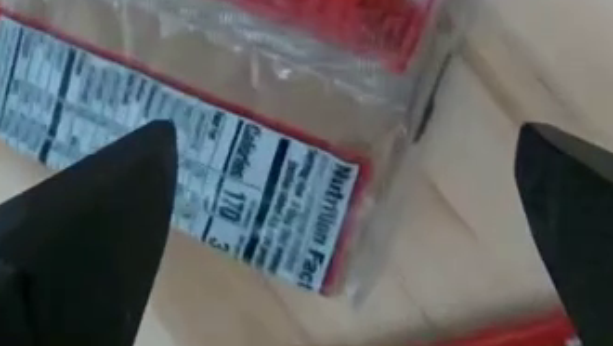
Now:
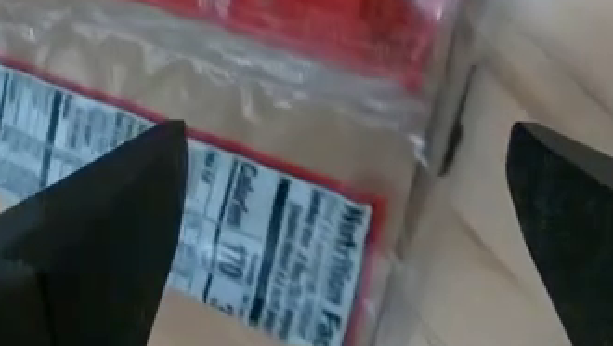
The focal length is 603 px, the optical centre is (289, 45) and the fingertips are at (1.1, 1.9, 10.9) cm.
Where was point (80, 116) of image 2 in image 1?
[93, 74]
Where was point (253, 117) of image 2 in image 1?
[259, 84]
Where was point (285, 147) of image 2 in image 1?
[285, 112]
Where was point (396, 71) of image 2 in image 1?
[387, 54]
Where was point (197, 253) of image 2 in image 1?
[200, 198]
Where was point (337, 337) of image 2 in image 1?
[319, 272]
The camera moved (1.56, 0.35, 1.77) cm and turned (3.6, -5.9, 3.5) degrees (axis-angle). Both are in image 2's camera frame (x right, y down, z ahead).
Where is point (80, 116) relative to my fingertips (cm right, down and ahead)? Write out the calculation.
Match in image 1: (93, 74)
Lens distortion: small
Corrected for the turn = (93, 74) rotated by (-3.6, 5.9, -3.5) degrees = (162, 121)
Parallax in x = 162 − 80 = 82 px
Pixels from centre = 162 − 289 = -127 px
Depth = (focal length × move right − pixels from centre × move ahead) / parallax = (603 × 1.56 − (-127) × 1.77) / 82 = (940.68 − (-224.79)) / 82 = 1165.47 / 82 = 14.2 cm
Right of the camera = (x − centre x) × depth / focal length = (80 − 289) × 14.2 / 603 = -4.9 cm
Down from the camera = (y − centre y) × depth / focal length = (116 − 45) × 14.2 / 603 = 1.7 cm
Offset = (right, down, depth) − fingertips = (-4.9, 1.7, 14.2) − (1.1, 1.9, 10.9) = (-6.0, -0.2, 3.3) cm
Would closing now pinch that exact spot? no
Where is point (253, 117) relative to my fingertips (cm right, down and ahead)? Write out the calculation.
Match in image 1: (259, 84)
Lens distortion: small
Corrected for the turn = (259, 84) rotated by (-3.6, 5.9, -3.5) degrees = (325, 122)
Parallax in x = 325 − 253 = 72 px
Pixels from centre = 325 − 289 = 36 px
Depth = (focal length × move right − pixels from centre × move ahead) / parallax = (603 × 1.56 − 36 × 1.77) / 72 = (940.68 − 63.72) / 72 = 876.96 / 72 = 12.2 cm
Right of the camera = (x − centre x) × depth / focal length = (253 − 289) × 12.2 / 603 = -0.7 cm
Down from the camera = (y − centre y) × depth / focal length = (117 − 45) × 12.2 / 603 = 1.5 cm
Offset = (right, down, depth) − fingertips = (-0.7, 1.5, 12.2) − (1.1, 1.9, 10.9) = (-1.8, -0.4, 1.3) cm
Would closing now pinch that exact spot? maybe
